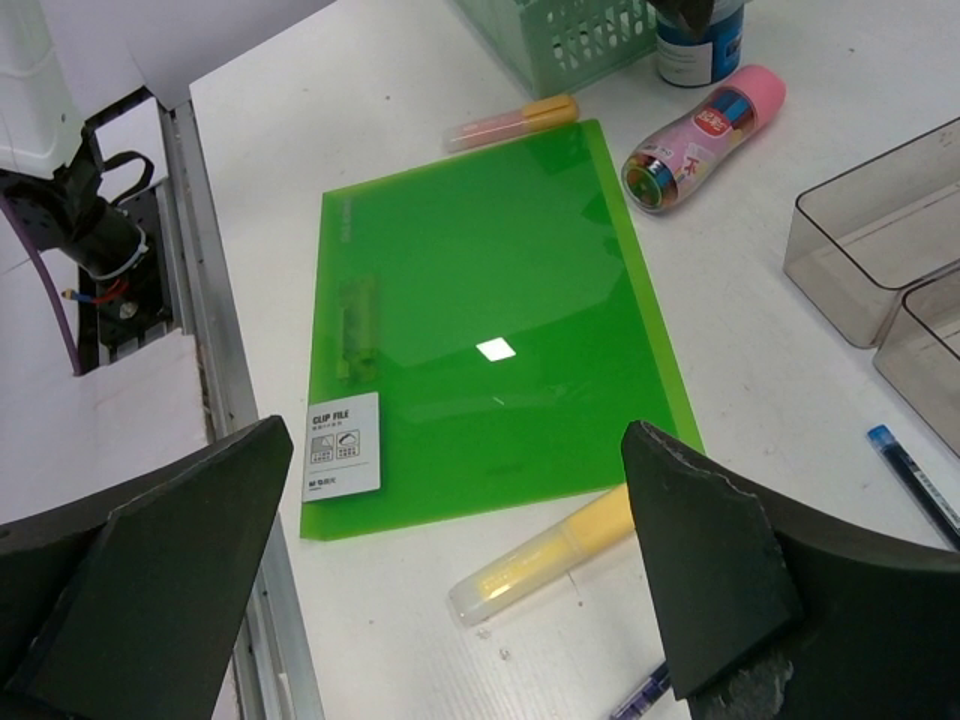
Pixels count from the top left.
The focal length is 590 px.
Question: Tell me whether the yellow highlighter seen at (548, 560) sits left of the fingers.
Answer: no

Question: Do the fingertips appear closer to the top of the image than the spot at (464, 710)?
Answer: yes

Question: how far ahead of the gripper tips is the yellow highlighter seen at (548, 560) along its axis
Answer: about 0.037 m

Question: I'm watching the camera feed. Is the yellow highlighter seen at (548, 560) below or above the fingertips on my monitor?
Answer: below

